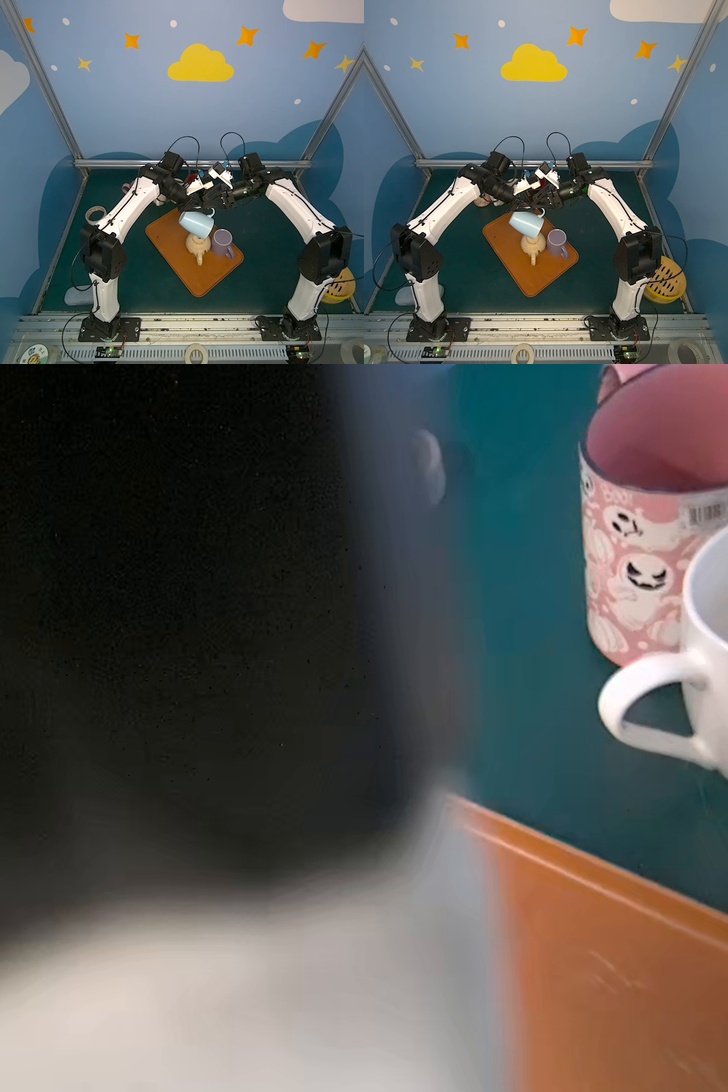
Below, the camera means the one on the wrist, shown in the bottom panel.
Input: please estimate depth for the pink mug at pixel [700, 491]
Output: 35.8 centimetres
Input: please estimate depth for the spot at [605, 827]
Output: 41.6 centimetres
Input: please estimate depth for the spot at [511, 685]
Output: 47.6 centimetres
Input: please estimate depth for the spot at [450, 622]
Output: 51.6 centimetres
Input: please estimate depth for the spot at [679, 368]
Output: 40.7 centimetres
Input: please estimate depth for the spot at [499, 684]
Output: 48.0 centimetres
